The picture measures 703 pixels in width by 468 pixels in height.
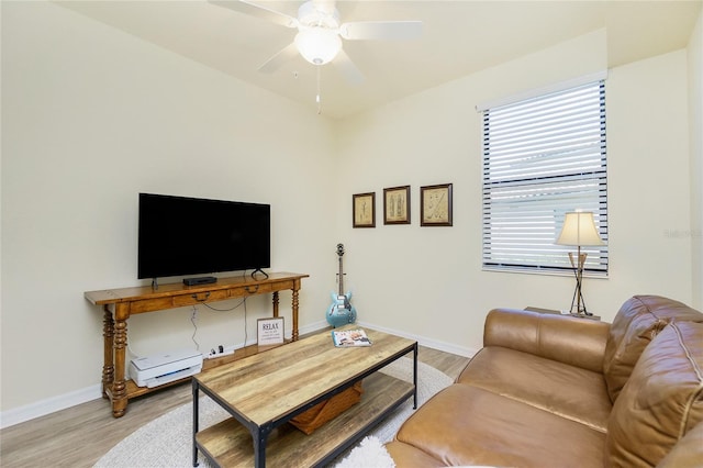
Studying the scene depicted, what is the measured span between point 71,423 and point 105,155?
1847mm

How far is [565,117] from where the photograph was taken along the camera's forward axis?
101 inches

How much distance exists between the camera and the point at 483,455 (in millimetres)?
1011

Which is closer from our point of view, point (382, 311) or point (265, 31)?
point (265, 31)

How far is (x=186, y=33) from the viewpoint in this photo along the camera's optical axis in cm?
245

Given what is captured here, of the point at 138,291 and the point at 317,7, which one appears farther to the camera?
the point at 138,291

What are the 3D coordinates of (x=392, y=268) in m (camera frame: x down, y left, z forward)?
(0.40, -0.48, 3.62)

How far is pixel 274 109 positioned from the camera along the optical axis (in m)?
3.46

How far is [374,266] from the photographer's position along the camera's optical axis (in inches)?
150

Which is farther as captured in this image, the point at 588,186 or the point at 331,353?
the point at 588,186

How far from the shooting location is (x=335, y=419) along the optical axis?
1734 mm

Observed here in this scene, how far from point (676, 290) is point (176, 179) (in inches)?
154

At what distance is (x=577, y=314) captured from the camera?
2201 millimetres

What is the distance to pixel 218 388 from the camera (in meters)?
1.47

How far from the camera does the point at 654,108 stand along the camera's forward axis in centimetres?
219

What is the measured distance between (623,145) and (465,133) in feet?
3.99

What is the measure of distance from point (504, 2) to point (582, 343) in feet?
7.23

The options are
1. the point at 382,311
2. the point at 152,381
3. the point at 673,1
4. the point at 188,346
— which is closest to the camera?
the point at 673,1

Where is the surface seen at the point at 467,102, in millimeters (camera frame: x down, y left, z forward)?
(-1285, -1135, 3039)

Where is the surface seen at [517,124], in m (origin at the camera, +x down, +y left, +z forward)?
(-0.98, -1.50, 2.79)

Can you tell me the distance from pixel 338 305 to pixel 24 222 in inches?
110

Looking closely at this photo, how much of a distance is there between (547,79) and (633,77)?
1.82 ft

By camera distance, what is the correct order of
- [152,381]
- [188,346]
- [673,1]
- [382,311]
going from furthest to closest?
[382,311]
[188,346]
[152,381]
[673,1]
